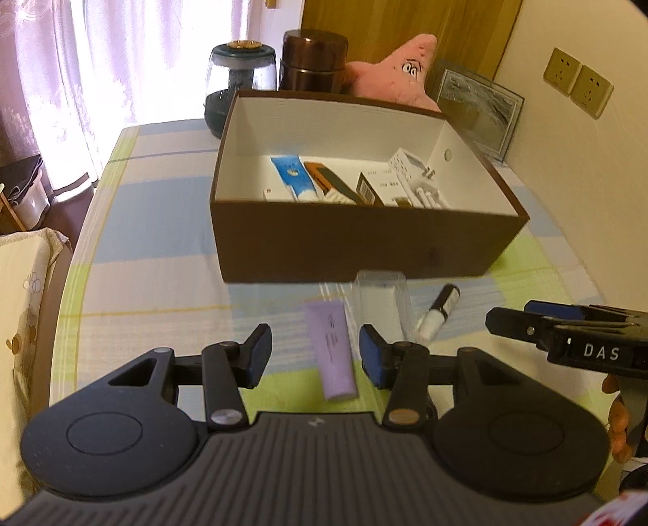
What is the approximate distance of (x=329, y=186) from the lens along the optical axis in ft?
1.358

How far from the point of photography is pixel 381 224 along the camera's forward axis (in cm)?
26.6

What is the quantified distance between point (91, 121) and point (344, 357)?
1.569 m

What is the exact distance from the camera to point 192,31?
97.0cm

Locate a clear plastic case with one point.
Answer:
(381, 304)

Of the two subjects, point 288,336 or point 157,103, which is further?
point 157,103

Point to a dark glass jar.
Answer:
[239,85]

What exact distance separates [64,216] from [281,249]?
68.50 inches

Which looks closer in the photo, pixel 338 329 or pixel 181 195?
pixel 338 329

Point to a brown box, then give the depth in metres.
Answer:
[348, 247], 0.287 metres

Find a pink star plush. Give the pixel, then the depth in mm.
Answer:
(401, 69), 469 mm

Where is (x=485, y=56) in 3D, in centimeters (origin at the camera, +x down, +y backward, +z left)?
(-48.3, -52.2, -40.6)

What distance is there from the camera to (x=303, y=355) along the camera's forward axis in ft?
0.923

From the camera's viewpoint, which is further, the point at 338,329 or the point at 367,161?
the point at 367,161

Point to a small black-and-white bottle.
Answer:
(440, 314)

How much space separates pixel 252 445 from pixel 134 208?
0.403 metres

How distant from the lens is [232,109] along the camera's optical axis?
1.128 feet

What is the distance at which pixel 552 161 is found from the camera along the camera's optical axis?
1.578 feet

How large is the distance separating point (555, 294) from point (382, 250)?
0.342 m

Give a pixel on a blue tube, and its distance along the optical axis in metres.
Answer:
[294,178], 0.421 metres

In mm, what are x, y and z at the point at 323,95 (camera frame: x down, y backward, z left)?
(-234, -393, -11)

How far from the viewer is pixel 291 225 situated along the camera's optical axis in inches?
10.03

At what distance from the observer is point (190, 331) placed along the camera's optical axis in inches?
10.85
